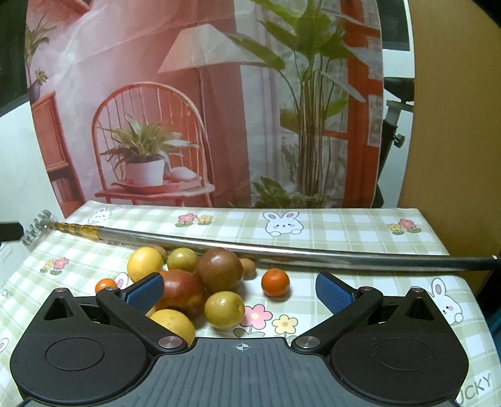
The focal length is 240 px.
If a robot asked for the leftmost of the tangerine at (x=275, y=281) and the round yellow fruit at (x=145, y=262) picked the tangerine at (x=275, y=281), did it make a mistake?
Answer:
Yes
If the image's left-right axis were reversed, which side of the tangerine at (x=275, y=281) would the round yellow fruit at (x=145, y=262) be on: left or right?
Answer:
Right
